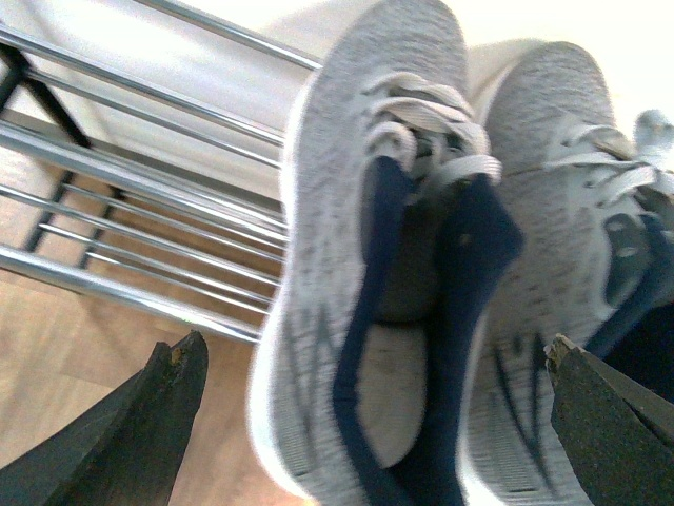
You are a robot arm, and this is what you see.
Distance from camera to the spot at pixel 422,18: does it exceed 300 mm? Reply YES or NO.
NO
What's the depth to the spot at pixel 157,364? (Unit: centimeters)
Close to 8.3 cm.
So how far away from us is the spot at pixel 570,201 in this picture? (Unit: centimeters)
It's about 17.7 cm away.
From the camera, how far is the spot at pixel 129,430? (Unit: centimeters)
It's about 6.9 cm away.
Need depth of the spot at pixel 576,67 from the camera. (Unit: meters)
0.232 m, roughly.
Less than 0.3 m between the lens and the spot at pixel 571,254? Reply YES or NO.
YES
